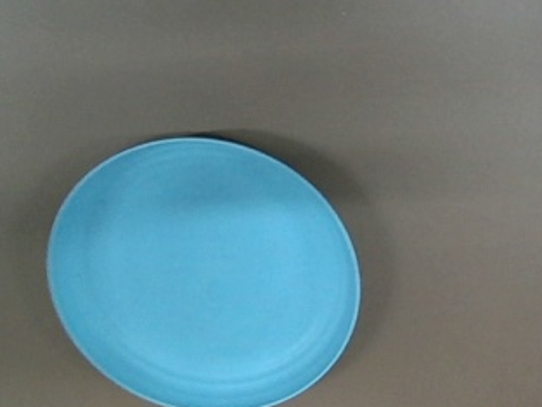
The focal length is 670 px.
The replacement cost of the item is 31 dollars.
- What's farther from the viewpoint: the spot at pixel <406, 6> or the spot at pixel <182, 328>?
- the spot at pixel <182, 328>
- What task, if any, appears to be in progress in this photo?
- No clear task is visible.
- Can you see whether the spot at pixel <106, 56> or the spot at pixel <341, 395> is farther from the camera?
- the spot at pixel <341, 395>
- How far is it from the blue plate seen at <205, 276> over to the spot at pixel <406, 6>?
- 21.6cm
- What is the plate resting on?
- A plain grey-brown surface.
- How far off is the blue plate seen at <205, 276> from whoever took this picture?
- 45.5cm
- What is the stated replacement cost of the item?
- 31 dollars.
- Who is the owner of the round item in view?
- The photo cannot show that.
